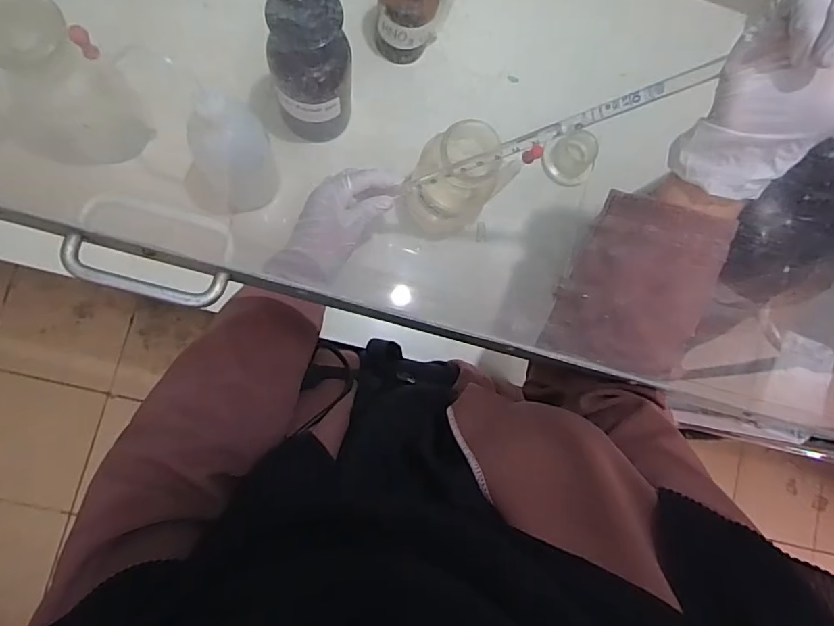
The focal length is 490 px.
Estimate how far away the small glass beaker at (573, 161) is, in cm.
62.7
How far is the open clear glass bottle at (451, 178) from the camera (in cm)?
53.3
